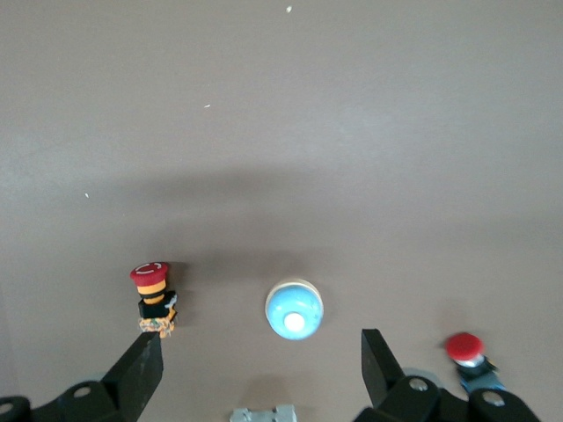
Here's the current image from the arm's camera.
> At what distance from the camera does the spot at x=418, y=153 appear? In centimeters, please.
Around 36.2 centimeters
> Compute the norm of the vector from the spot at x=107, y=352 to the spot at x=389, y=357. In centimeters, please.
Around 39.4 centimeters
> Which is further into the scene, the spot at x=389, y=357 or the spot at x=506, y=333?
The spot at x=506, y=333
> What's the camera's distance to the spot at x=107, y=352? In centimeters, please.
Around 40.5 centimeters
